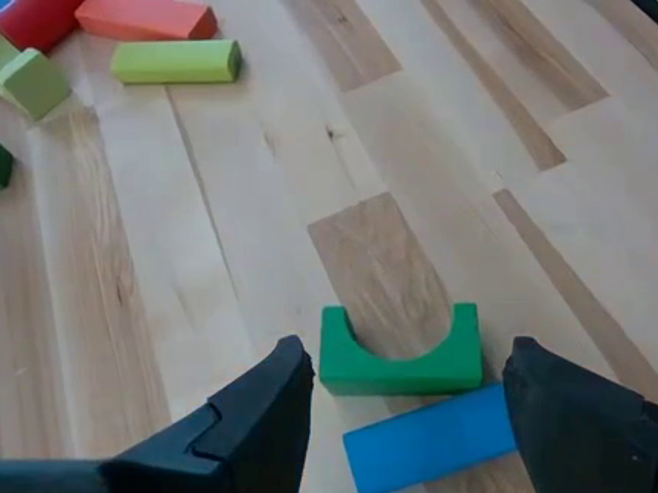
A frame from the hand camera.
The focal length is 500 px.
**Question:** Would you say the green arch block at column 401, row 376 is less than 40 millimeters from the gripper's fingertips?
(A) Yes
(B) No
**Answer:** (B)

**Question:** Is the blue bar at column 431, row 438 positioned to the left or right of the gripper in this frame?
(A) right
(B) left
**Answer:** (A)

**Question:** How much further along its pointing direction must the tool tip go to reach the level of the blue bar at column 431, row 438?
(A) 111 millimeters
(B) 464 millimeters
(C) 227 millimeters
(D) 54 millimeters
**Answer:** (D)

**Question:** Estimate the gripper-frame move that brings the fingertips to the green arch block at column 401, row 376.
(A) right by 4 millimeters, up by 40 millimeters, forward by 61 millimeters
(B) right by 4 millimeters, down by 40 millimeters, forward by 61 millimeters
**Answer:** (B)

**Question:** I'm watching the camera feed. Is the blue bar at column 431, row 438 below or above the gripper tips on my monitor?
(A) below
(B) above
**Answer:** (A)

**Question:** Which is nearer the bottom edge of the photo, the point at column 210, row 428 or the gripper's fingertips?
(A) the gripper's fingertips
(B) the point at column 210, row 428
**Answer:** (B)

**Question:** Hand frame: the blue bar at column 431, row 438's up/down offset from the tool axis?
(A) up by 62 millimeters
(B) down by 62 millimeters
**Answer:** (B)

